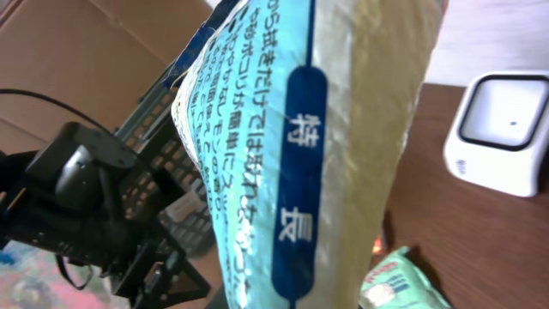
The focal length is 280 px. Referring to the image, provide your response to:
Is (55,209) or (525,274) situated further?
(525,274)

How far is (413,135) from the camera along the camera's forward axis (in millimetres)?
457

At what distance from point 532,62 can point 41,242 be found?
57.1 cm

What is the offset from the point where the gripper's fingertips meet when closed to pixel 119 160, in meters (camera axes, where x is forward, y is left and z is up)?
(0.172, 0.146, 0.028)

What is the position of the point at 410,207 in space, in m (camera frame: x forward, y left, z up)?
(0.397, -0.198, -0.077)

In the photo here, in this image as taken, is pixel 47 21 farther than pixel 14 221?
Yes

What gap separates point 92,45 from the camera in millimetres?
785

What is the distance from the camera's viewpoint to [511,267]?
0.960ft

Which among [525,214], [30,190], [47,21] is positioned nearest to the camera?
[30,190]

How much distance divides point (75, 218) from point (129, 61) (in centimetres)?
70.5

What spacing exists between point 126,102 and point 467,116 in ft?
2.853

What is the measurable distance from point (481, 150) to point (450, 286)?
0.523 ft

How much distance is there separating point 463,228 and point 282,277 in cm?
36.9

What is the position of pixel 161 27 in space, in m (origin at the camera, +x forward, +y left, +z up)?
(0.853, 0.340, 0.387)

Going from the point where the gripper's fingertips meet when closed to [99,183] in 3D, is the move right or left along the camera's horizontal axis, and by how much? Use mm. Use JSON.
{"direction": "left", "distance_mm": 159}

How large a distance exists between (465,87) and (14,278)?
4.178 ft

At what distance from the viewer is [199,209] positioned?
57.5 centimetres

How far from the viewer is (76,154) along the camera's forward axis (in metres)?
0.243

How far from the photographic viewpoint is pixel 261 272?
2.41 inches

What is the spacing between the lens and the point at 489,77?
32.6cm

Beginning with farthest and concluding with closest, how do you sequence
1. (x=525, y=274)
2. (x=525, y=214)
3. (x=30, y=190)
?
(x=525, y=214) > (x=525, y=274) > (x=30, y=190)

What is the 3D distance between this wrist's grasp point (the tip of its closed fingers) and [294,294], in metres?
0.039

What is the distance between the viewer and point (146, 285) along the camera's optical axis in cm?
28.2

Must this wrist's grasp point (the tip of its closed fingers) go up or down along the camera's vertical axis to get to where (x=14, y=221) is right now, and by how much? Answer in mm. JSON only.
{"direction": "down", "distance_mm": 25}

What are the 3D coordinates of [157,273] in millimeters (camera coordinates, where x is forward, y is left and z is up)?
(282, 117, -122)

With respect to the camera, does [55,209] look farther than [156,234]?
No

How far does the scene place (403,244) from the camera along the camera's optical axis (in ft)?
1.233
